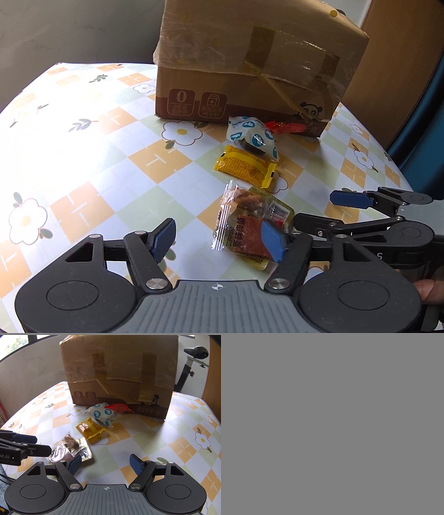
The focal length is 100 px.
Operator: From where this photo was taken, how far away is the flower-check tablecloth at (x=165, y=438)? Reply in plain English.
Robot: Seen from the camera, the flower-check tablecloth at (x=165, y=438) lies at a depth of 191 mm.
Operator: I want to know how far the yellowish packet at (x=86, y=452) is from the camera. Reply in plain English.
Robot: In camera coordinates, the yellowish packet at (x=86, y=452) has a depth of 182 mm.
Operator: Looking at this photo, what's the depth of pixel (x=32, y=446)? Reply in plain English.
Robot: The estimated depth of pixel (x=32, y=446) from the camera is 116 mm.
